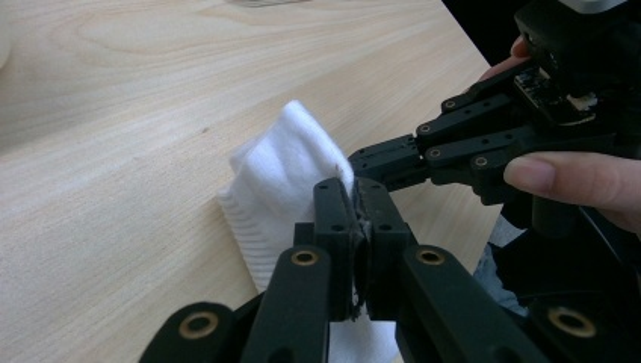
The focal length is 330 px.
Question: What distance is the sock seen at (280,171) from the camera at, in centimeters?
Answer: 11.7 cm

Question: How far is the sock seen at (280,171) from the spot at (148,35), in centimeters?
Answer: 12.7 cm

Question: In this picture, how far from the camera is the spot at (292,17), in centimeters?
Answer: 25.8 cm

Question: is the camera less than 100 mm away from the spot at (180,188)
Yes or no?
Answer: no

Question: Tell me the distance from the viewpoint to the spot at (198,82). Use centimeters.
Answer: 18.4 cm

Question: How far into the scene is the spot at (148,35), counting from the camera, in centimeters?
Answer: 17.9 cm

